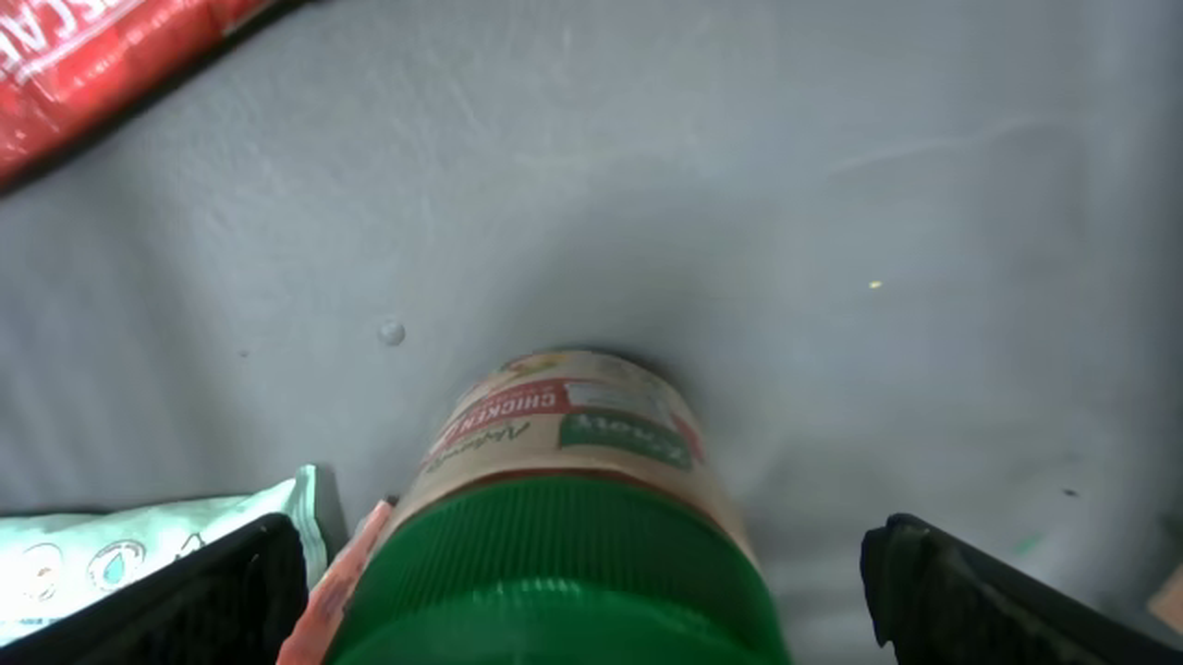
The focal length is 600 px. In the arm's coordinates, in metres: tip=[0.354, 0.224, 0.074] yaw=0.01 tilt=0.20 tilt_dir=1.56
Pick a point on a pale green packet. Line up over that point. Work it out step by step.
Pale green packet: at (76, 556)
Where the gripper would land: (588, 414)
Gap right in the picture ≈ -0.117 m
Gap up in the picture ≈ -0.029 m
Picture right, in the arm's axes = (cos(yaw), sin(yaw)) = (cos(0.01), sin(0.01)) = (1.000, 0.010)
Picture up, in the arm's axes = (-sin(yaw), cos(yaw)) = (-0.010, 1.000)
Move = gap right × picture right + gap up × picture up = -0.117 × (1.000, 0.010) + (-0.029) × (-0.010, 1.000) = (-0.117, -0.030) m
Goal = tip + move = (0.354, 0.224) + (-0.117, -0.030) = (0.237, 0.194) m
Length of the move = √((-0.117)² + (-0.030)²) = 0.121 m
Already lined up (within 0.02 m)? 0.121 ≥ 0.02, so no
